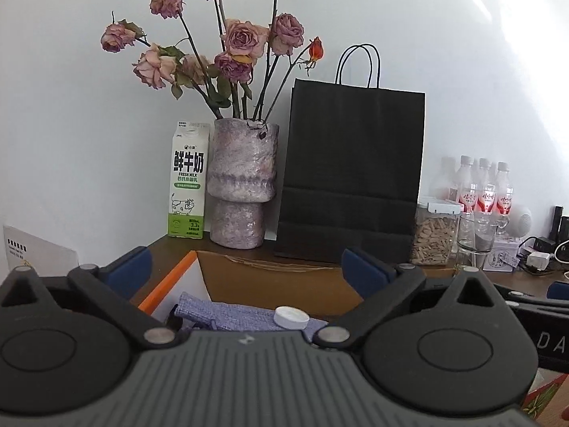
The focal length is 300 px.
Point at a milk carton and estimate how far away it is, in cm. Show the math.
Pixel: (189, 165)
Endpoints: (184, 237), (192, 123)
Apparent size = sqrt((192 - 184)^2 + (237 - 123)^2) = 114 px
Actual size: about 23.0 cm
Depth = focal length * actual size / apparent size = 300 * 23.0 / 114 = 60.5 cm
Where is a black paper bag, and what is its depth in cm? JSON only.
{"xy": [355, 143], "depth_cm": 50.3}
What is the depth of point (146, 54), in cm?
43.2
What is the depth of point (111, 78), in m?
0.690
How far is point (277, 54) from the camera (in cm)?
46.7
